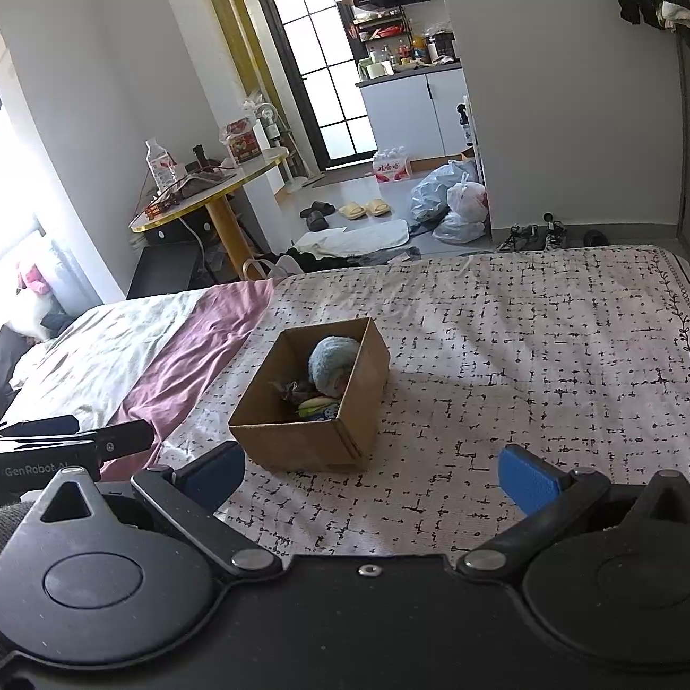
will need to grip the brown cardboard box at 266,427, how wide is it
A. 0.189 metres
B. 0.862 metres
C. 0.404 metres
A

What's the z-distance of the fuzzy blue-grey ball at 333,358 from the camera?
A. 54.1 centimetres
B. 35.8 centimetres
A

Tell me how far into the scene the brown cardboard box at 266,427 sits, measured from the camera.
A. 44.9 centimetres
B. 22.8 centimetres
A

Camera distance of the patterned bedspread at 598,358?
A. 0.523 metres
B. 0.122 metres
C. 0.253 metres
A

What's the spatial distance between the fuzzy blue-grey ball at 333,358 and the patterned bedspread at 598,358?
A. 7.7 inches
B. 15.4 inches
B

